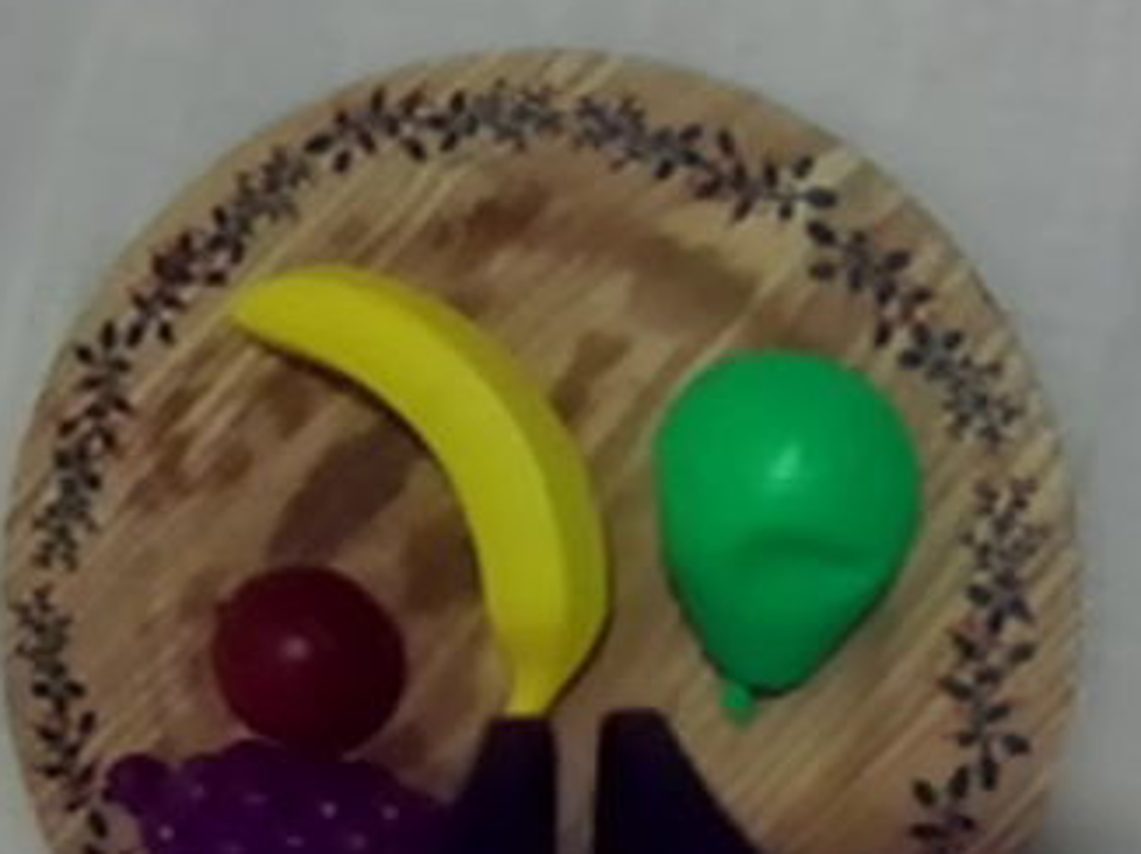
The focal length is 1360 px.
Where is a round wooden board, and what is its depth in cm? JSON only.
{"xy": [519, 194], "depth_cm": 39.9}
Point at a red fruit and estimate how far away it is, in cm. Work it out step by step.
Location: (313, 656)
Edges: (224, 599), (386, 715)
Size in the image = √((386 − 224)² + (715 − 599)²) = 199 px
Real size ≈ 5.5 cm
Depth = focal length × real size / size in the image = 1360 × 5.5 / 199 = 37.6 cm
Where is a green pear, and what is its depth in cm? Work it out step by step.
Location: (782, 512)
Edges: (718, 362), (851, 636)
Size in the image = √((851 − 718)² + (636 − 362)²) = 305 px
Real size ≈ 7.5 cm
Depth = focal length × real size / size in the image = 1360 × 7.5 / 305 = 33.4 cm
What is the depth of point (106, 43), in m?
0.456
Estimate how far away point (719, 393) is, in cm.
32.8
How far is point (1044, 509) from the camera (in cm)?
34.1
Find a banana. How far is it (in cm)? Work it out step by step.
Location: (467, 442)
Edges: (323, 266), (594, 649)
Size in the image = √((594 − 323)² + (649 − 266)²) = 469 px
Real size ≈ 13.3 cm
Depth = focal length × real size / size in the image = 1360 × 13.3 / 469 = 38.6 cm
